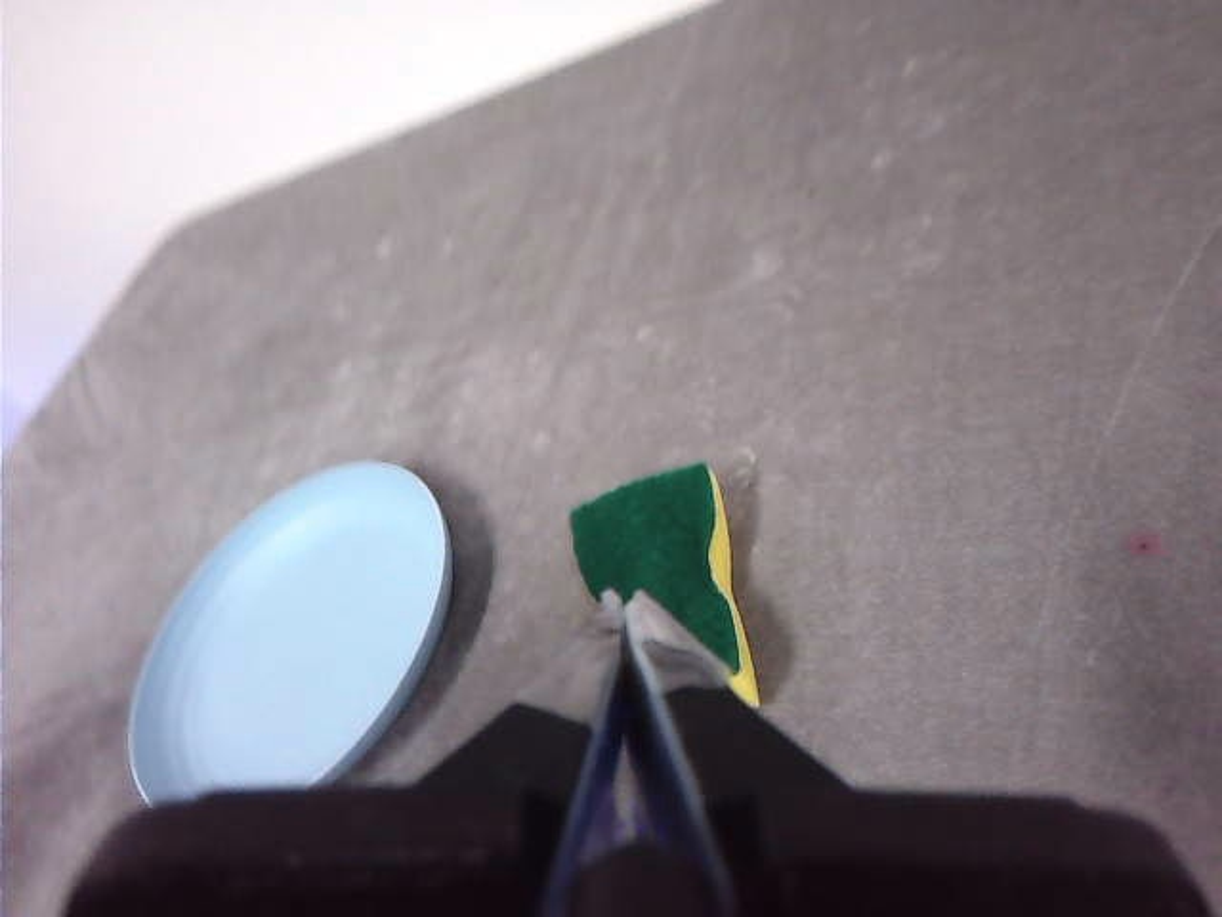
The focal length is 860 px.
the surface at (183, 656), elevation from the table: 0.9 in
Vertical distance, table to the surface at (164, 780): 1.1 in
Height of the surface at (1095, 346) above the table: 0.0 in
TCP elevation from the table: 7.7 in
